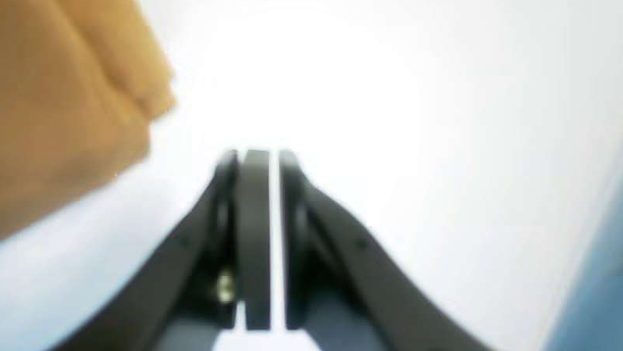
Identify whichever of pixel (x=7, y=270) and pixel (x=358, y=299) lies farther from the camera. Pixel (x=7, y=270)
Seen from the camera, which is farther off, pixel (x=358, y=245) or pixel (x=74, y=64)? Pixel (x=74, y=64)
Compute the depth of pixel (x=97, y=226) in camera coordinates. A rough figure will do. Roughly 0.18 meters
